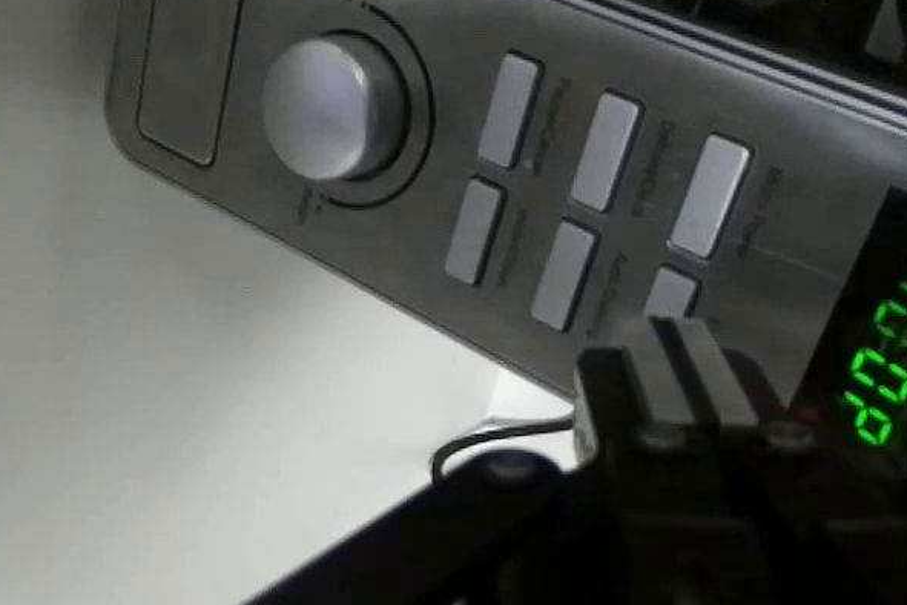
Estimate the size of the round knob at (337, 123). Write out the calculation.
Actual size ≈ 3.2 cm
Edge pixels: (331, 35), (341, 182)
Size in pixels = √((341 - 331)² + (182 - 35)²) = 147 px
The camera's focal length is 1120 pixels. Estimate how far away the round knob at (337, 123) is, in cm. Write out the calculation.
Distance from the camera = focal length · actual size / size in pixels = 1120 · 3.2 / 147 = 24.4 cm
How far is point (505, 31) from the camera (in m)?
0.23
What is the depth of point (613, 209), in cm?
22.8
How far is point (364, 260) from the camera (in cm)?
26.7
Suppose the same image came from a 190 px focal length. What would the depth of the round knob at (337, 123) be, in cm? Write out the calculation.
Distance from the camera = focal length · actual size / size in pixels = 190 · 3.2 / 147 = 4.1 cm
